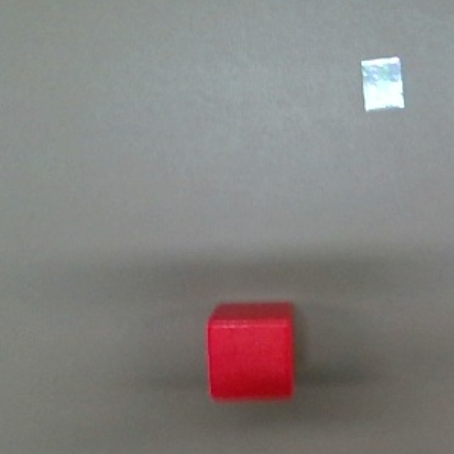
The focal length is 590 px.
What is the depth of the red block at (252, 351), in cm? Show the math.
True size ~ 4.8 cm
Edge pixels: (208, 351), (292, 351)
Size in pixels = 292 - 208 = 84 px
Depth = focal length * true size / size in pixels = 590 * 4.8 / 84 = 33.7 cm
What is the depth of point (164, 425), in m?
0.399
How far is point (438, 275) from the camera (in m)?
0.382
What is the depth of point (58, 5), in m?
0.351
